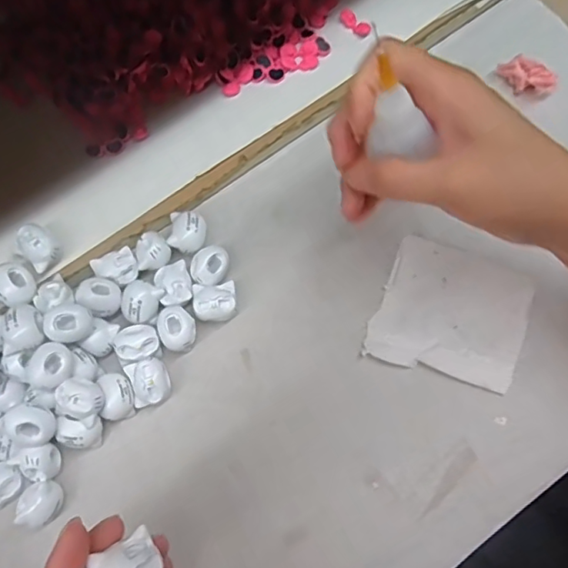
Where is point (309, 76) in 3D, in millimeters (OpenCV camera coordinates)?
(15, -133, 362)

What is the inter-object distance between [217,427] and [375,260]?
136mm

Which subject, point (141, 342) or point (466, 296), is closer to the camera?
point (141, 342)

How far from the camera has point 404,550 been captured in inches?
10.68

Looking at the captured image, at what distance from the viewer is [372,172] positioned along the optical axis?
10.12 inches

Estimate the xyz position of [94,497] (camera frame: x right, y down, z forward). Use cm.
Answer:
(-10.4, 11.8, 27.5)

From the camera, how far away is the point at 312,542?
274 millimetres

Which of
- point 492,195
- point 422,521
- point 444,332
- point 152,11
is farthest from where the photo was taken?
point 152,11

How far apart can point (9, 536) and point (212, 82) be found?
0.30 metres

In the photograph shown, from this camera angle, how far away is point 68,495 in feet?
0.90

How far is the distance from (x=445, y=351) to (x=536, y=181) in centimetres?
11.1

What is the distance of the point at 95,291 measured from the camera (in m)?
0.29

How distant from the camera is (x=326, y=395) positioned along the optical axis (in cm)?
30.0

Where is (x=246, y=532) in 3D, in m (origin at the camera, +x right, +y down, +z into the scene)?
(-0.020, 0.133, 0.273)

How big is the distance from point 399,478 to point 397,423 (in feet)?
0.10

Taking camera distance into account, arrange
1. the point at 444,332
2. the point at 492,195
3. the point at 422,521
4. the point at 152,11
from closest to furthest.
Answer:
1. the point at 492,195
2. the point at 422,521
3. the point at 444,332
4. the point at 152,11

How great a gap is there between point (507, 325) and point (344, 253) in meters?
0.10

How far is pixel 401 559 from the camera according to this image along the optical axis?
270 mm

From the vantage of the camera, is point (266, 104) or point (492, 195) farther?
point (266, 104)

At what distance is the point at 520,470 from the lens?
0.927ft

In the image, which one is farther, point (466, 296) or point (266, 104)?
point (266, 104)

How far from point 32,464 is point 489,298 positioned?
0.27m

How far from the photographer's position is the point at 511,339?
30.9 cm
